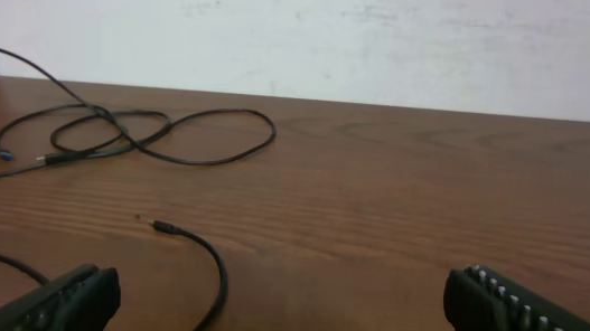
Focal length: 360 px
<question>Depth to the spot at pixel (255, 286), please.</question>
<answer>29.1 centimetres</answer>
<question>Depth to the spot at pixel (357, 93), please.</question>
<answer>60.5 centimetres</answer>
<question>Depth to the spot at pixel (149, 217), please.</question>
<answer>34.9 centimetres</answer>
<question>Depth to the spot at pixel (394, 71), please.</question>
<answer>58.2 centimetres</answer>
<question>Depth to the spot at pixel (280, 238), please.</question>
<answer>33.8 centimetres</answer>
